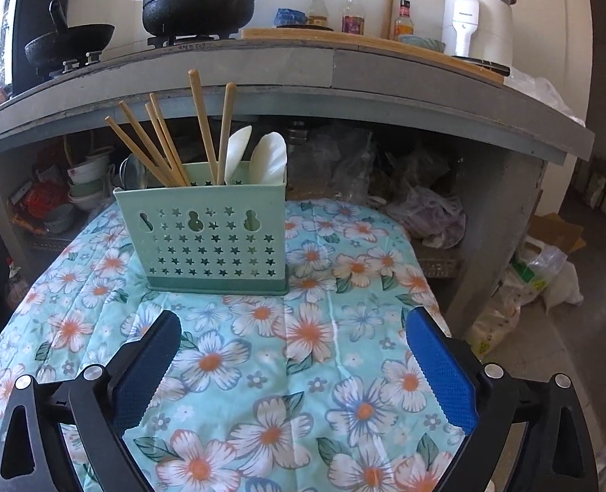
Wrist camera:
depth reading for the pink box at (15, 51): not visible
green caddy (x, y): (208, 236)
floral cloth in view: yes
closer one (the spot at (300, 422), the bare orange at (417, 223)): bare orange not found
